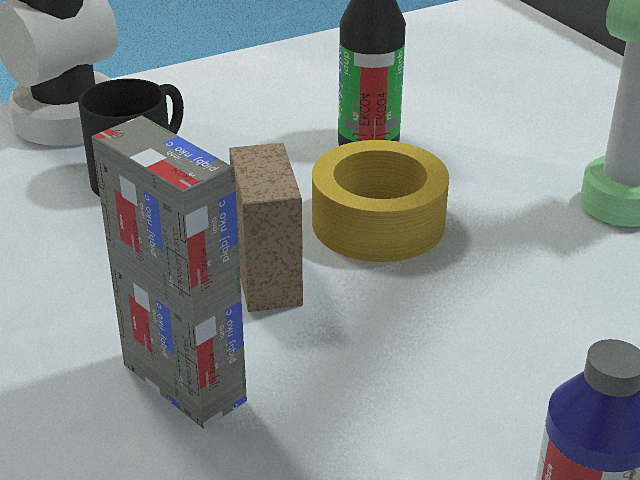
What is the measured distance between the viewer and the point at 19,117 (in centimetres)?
96.0

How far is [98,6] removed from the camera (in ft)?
3.079

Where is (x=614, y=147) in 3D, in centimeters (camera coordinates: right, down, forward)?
(23.9, -7.5, 84.0)

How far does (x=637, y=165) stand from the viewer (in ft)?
2.744

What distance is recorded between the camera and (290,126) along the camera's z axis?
100.1cm

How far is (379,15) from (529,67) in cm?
28.7

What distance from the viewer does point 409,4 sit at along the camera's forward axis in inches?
110.33

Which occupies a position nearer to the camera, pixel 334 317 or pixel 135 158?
pixel 135 158

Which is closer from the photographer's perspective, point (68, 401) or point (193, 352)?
point (193, 352)

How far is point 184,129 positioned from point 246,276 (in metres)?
0.292

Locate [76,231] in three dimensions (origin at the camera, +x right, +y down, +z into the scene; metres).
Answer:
(-0.201, -0.007, 0.853)

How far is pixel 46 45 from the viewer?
2.975ft

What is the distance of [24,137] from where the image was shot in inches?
38.21

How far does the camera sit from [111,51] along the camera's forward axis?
0.967 meters

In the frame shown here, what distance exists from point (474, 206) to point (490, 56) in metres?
0.305

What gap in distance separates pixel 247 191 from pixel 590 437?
30.2cm

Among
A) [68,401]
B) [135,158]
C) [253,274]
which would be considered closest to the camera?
[135,158]

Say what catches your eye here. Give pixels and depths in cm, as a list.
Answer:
- box [268,227]: 72.7 cm
